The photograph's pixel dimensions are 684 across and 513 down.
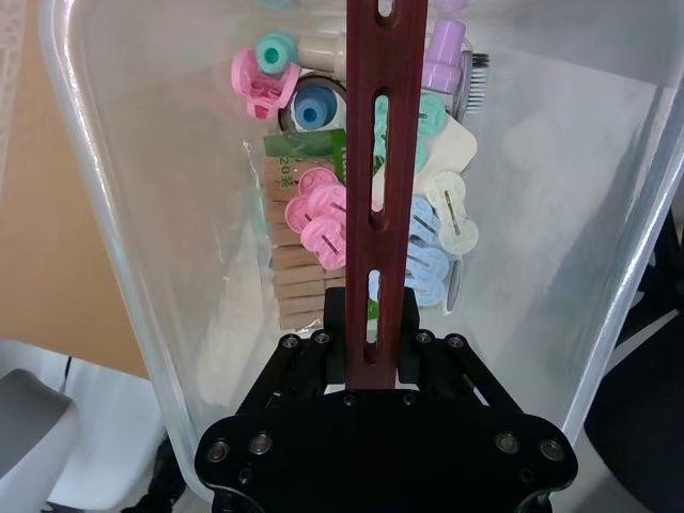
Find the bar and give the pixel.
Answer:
[385, 160]

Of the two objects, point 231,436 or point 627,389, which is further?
point 627,389

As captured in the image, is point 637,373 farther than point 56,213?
Yes

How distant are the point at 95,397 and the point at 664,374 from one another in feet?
2.712

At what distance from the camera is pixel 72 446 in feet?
1.783

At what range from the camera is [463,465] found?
0.103 metres

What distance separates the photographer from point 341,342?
15.7 centimetres

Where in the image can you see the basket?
[577,160]

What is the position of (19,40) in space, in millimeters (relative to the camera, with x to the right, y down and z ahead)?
(-273, -185, 355)

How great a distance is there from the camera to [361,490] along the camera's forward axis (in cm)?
9.9

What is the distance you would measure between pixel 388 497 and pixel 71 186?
43.0cm

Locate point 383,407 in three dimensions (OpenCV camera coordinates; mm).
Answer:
(12, 43, 120)

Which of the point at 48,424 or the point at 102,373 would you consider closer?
the point at 48,424

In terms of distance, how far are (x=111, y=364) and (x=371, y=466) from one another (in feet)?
1.538

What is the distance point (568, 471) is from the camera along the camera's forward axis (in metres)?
0.101

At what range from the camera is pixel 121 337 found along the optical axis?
0.468m

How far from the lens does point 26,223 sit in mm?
416

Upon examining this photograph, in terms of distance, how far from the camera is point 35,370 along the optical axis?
619mm

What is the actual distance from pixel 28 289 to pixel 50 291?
0.023 meters
